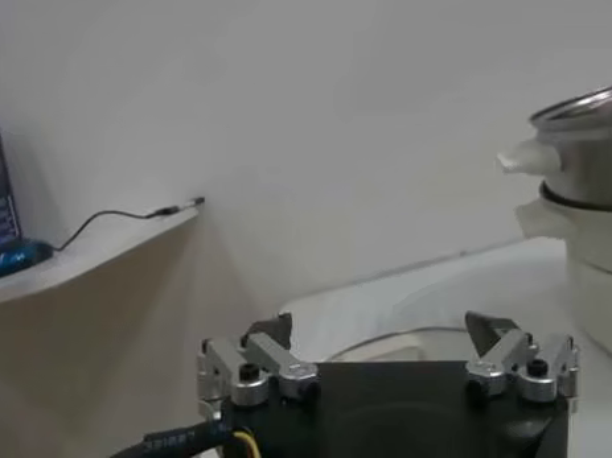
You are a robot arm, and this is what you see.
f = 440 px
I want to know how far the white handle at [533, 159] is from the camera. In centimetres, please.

37 centimetres

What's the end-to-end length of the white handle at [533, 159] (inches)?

2 inches

